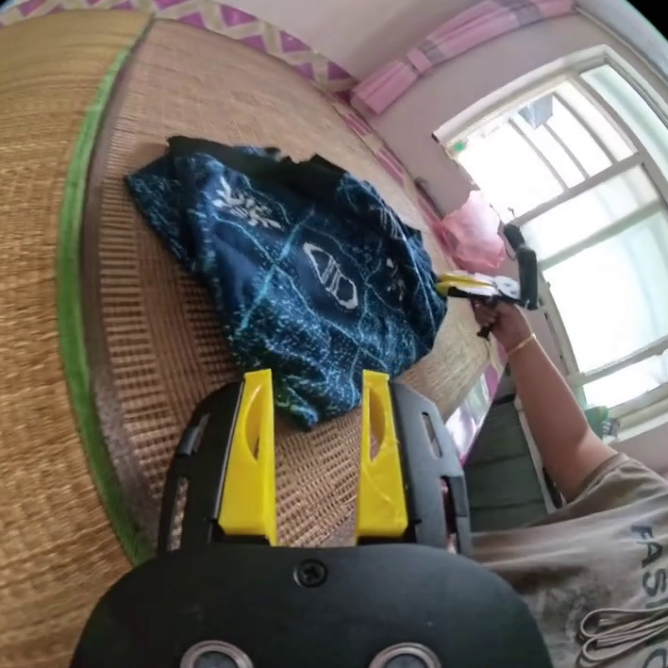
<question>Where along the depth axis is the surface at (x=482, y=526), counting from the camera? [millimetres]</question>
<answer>1251</answer>
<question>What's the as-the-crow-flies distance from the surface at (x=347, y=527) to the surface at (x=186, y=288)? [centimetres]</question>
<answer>22.4</answer>
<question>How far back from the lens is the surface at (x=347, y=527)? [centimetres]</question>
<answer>17.5</answer>
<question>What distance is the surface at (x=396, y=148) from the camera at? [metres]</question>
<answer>1.496</answer>
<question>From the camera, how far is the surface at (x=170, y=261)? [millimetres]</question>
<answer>177</answer>
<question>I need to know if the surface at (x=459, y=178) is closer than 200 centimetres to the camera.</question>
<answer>yes</answer>
